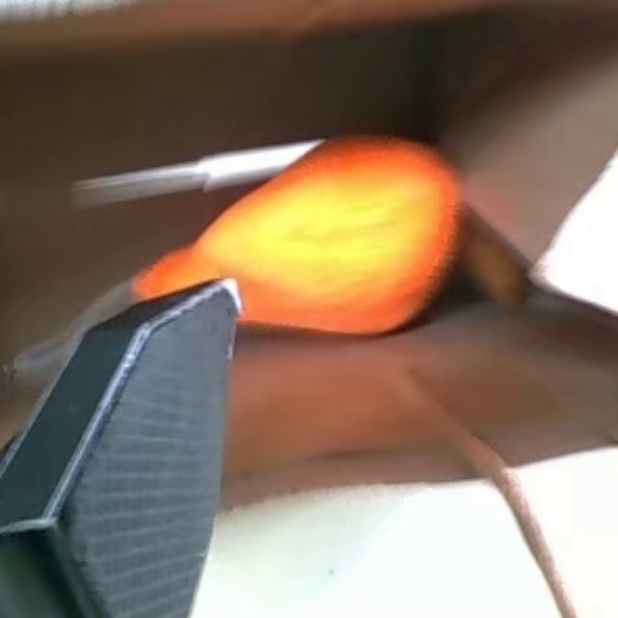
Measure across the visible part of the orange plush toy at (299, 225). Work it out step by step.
True size: about 4.4 cm
Edge pixels: (295, 330), (302, 158)
Size in pixels = sqrt((302 - 295)^2 + (330 - 158)^2) = 172 px
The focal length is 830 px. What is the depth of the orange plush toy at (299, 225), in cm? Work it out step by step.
Distance from the camera = focal length * true size / size in pixels = 830 * 4.4 / 172 = 21.2 cm
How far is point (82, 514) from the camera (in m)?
0.063
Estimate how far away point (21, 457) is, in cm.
6.6
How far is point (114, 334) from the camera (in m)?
0.080
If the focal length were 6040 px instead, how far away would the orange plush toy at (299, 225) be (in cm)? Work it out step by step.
Distance from the camera = focal length * true size / size in pixels = 6040 * 4.4 / 172 = 154.5 cm
